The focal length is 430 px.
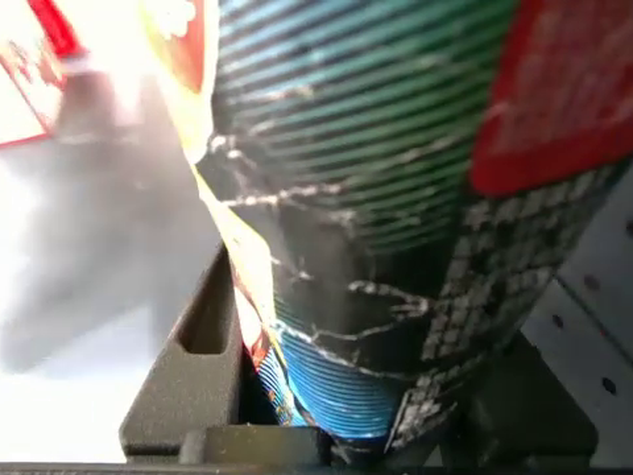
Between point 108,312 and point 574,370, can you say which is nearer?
point 574,370

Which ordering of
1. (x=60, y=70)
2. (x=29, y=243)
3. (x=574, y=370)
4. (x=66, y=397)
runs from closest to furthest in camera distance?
(x=574, y=370), (x=66, y=397), (x=29, y=243), (x=60, y=70)

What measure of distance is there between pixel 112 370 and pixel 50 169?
0.571ft

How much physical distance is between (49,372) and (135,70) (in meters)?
0.28

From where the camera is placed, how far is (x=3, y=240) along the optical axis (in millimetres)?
270

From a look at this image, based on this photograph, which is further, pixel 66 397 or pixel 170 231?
pixel 170 231

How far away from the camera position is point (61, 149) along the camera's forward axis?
12.51 inches

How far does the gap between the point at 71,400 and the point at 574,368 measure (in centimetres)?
21.8

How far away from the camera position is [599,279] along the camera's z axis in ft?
0.47

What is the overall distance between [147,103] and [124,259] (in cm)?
15.6

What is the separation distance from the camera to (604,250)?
5.37 inches

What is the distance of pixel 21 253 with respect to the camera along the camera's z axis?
0.862ft

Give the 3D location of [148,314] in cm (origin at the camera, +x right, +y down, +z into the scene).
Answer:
(-9.2, 4.2, 23.3)

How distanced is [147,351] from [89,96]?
251 millimetres

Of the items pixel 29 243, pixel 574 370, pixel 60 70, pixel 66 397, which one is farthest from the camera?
pixel 60 70

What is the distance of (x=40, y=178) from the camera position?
29.9 cm

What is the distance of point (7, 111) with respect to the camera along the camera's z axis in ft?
0.97

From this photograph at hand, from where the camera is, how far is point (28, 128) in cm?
31.0

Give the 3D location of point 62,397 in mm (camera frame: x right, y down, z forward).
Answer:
(-123, 77, 203)

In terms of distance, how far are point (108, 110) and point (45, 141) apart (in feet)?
0.18

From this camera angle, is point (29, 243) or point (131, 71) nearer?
point (29, 243)

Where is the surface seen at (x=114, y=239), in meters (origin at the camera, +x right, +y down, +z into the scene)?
(-0.128, 0.001, 0.268)

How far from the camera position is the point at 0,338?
0.740 feet
